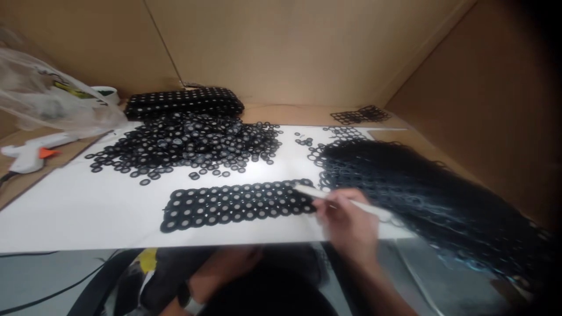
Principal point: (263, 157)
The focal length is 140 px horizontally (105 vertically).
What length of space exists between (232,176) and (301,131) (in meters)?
0.304

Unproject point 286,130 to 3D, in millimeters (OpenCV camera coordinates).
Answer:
(75, -120, 460)

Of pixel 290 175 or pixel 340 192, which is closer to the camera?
pixel 340 192

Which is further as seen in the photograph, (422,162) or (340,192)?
(422,162)

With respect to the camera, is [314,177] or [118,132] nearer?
[314,177]

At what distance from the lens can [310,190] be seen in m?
0.241

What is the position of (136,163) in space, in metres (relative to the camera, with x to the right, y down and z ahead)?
(-0.296, 0.015, 0.325)

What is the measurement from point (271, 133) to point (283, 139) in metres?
0.043

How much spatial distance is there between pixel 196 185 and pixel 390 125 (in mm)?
707

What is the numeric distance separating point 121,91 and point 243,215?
65.1cm

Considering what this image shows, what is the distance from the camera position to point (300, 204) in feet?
0.934

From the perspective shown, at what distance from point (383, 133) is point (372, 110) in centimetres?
15.8

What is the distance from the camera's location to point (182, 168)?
0.327 m

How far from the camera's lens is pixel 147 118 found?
1.306ft

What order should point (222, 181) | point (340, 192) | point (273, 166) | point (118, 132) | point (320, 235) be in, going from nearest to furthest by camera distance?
point (340, 192)
point (320, 235)
point (222, 181)
point (273, 166)
point (118, 132)

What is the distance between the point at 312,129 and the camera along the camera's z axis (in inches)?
18.94

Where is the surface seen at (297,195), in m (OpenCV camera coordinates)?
(0.072, 0.105, 0.299)

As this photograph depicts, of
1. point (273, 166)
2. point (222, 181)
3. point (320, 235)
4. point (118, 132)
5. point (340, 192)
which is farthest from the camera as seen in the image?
point (118, 132)

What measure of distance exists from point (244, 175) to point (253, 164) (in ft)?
0.145

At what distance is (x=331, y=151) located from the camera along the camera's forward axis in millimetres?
402

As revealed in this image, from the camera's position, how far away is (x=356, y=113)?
1.847 ft

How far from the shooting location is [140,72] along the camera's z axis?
0.462m

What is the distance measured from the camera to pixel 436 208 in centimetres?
26.7
